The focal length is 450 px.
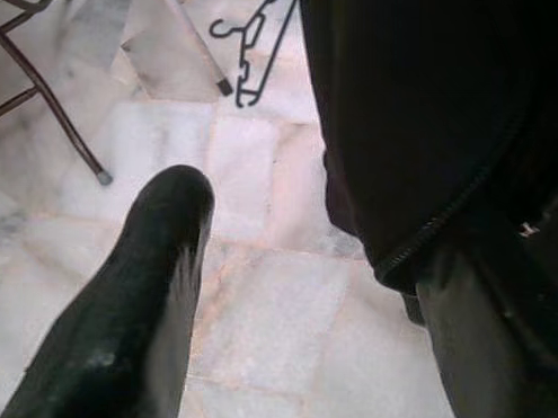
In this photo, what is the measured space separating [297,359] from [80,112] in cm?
70.5

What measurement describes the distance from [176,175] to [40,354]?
0.042 m

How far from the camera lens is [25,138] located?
1.026 meters

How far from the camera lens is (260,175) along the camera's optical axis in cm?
82.9

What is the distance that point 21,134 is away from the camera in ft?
3.391

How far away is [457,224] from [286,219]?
0.716 meters

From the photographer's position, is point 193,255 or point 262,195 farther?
point 262,195

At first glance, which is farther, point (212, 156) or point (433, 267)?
point (212, 156)

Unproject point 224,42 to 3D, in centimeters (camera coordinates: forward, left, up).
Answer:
(93.9, 11.4, 35.2)

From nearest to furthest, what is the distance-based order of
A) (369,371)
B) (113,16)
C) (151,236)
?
(151,236) → (369,371) → (113,16)

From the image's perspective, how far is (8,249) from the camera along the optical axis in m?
0.946

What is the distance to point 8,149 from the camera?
103.0cm

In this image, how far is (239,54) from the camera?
0.918 meters

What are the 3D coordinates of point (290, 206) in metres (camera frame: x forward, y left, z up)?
(0.797, -0.020, 0.004)

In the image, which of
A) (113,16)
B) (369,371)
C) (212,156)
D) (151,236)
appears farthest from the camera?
(113,16)

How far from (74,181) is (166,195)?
951 mm

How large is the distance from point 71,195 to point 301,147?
0.495m

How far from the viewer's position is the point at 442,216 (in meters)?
0.081

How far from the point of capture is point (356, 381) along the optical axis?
0.701 meters

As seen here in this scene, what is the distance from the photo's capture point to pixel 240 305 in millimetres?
769

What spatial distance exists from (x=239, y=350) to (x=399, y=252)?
27.75 inches

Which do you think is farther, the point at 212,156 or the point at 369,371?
the point at 212,156

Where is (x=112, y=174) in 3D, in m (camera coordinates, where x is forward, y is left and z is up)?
(0.919, 0.341, 0.072)
